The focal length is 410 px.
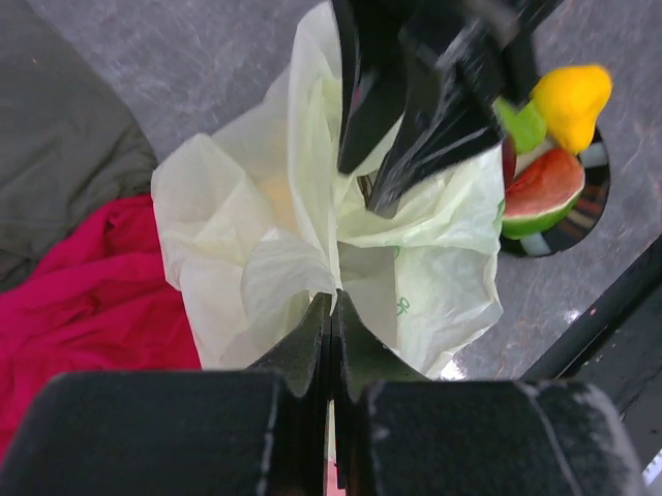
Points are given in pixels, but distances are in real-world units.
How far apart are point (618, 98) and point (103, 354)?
63.8 centimetres

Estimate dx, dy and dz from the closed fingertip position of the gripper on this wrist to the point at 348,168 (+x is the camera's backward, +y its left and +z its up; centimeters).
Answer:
(-9.2, -0.8, 6.7)

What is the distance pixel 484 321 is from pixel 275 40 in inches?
14.83

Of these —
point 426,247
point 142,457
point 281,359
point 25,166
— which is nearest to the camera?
point 142,457

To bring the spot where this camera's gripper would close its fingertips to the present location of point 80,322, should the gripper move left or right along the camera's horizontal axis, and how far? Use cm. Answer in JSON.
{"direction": "left", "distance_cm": 21.5}

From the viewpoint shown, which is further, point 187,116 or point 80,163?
point 187,116

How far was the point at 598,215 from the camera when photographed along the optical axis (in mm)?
434

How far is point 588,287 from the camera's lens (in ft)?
1.46

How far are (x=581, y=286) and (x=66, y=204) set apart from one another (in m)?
0.53

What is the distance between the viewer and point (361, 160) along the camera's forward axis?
24.2 centimetres

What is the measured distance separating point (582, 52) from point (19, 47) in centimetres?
62.8

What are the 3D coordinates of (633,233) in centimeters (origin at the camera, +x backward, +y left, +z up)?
(-46.7, -34.6, 1.9)

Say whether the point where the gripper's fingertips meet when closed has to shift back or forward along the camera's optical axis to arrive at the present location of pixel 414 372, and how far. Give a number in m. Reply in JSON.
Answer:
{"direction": "back", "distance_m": 0.068}

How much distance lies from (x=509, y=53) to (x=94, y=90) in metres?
0.41

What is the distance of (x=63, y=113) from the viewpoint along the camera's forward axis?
385mm

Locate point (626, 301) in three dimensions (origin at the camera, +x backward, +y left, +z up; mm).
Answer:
(-458, -331, -59)

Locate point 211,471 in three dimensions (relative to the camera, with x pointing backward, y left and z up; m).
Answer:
(-0.029, 0.009, -0.016)

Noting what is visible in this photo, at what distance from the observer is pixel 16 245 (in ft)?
1.09

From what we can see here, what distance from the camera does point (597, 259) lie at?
45.4 cm

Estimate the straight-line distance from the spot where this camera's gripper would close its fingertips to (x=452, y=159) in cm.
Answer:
11.2

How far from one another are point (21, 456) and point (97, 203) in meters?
0.39

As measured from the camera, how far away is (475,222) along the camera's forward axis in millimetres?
286

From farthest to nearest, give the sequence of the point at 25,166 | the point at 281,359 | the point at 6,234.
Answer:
the point at 25,166, the point at 6,234, the point at 281,359

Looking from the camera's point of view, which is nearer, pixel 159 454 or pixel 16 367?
pixel 159 454

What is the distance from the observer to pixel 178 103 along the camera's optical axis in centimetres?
42.7

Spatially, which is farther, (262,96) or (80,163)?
(262,96)

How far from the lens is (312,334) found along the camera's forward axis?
10.2 centimetres
